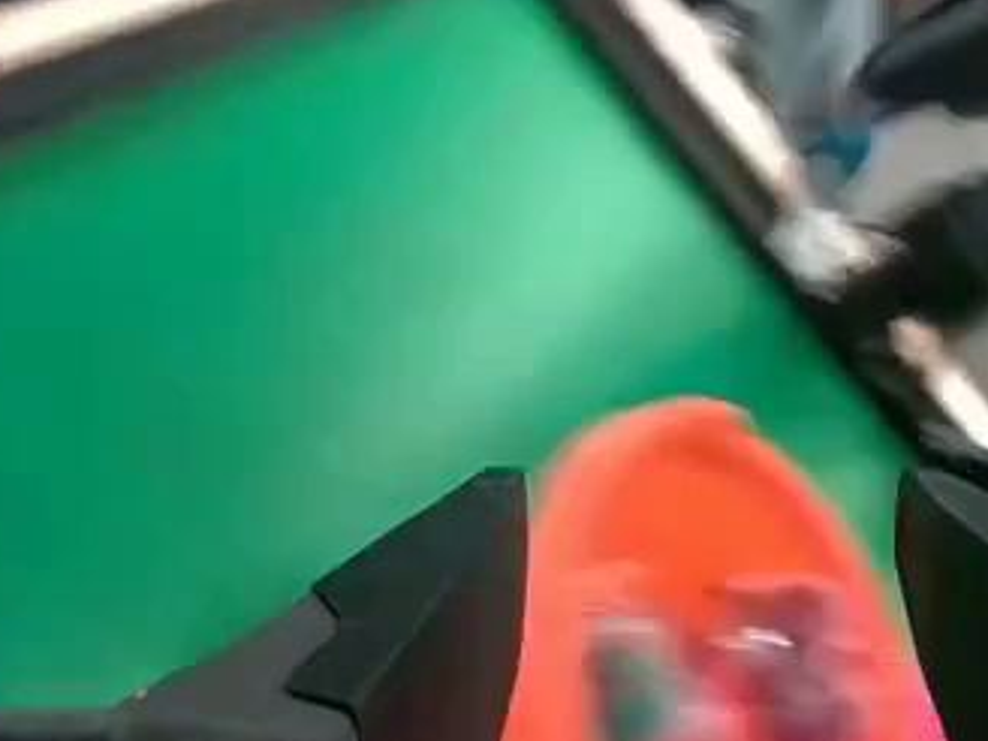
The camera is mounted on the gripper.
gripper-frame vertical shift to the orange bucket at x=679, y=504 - 10.9 centimeters down
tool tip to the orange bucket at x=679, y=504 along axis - 20.1 centimeters
